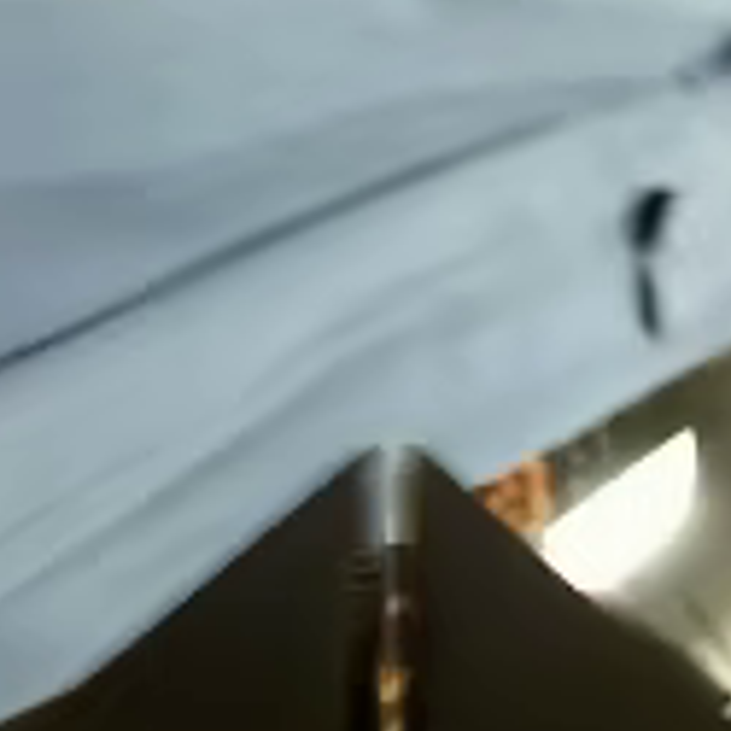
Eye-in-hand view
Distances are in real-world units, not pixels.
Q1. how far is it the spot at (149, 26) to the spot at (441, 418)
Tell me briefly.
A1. I'd say 16.8 cm.

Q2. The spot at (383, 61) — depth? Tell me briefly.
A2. 41.0 cm.

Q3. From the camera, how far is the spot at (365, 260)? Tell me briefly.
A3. The camera is 41.5 cm from the spot at (365, 260).

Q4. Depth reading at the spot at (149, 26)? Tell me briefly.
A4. It's about 34.8 cm away.

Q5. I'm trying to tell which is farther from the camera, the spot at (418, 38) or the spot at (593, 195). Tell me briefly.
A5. The spot at (593, 195) is further.

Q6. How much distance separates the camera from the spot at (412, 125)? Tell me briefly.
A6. Maybe 42.7 cm.

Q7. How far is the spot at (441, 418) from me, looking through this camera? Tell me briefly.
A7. 45.7 cm, roughly.

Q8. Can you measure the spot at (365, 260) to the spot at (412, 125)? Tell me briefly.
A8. I get 4.6 cm.

